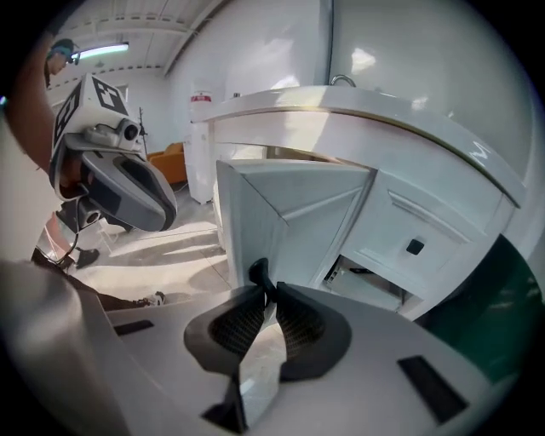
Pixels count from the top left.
Input: How far back from the lens is point (222, 146)? No need to be exact.
Output: 18 in.
Input: How far back from the lens is point (180, 209)? No need to be exact.
Output: 47 in.
Input: How far back from the lens is point (374, 160)? No need to be exact.
Output: 8 in.
Input: How far back from the lens is point (320, 110)? No need to be exact.
Output: 8 in.
Input: How far back from the lens is point (339, 132)? No need to be exact.
Output: 8 in.
